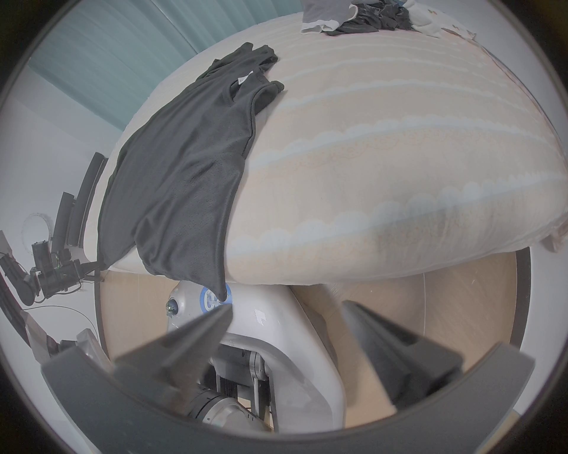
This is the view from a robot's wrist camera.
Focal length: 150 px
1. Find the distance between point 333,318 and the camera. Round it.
18in
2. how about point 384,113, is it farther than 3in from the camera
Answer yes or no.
yes
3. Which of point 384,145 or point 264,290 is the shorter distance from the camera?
point 384,145
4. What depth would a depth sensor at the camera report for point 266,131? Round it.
6in
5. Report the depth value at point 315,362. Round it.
9in
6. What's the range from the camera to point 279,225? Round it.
5in
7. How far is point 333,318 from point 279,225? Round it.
19in
